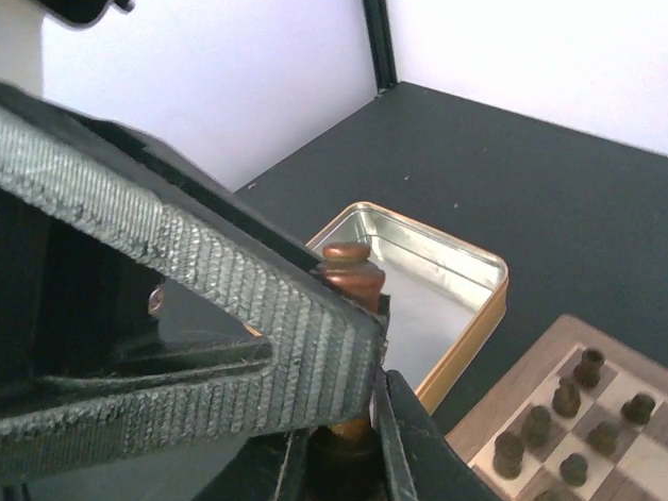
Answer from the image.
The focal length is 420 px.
**Question:** which of point (x=468, y=48) and the board @ (x=527, y=377) does the camera see from farther away
Answer in JSON.
**Answer:** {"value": "point (x=468, y=48)"}

**Question:** How much farther from the viewer is point (x=427, y=117) than point (x=470, y=351)? I need it in centimetres. Answer in JSON.
**Answer:** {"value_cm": 29.2}

**Question:** distance point (x=470, y=351) and the board @ (x=527, y=377)
I need it in centimetres. Answer in JSON.
**Answer:** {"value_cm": 4.6}

**Question:** Give me the direct distance from point (x=30, y=113) to point (x=614, y=232). I need it in centimetres. Answer in JSON.
**Answer:** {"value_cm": 47.8}

**Question:** distance from camera to point (x=614, y=232)? I need it in centimetres. Answer in JSON.
**Answer:** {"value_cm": 41.3}

**Question:** Compute the depth of point (x=424, y=142) in camera coordinates. I need it in centimetres. Answer in JSON.
**Answer:** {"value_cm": 59.6}

**Question:** Using depth, how far is point (x=424, y=142) from point (x=563, y=445)? I need it in centimetres. Answer in JSON.
**Answer:** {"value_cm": 42.8}

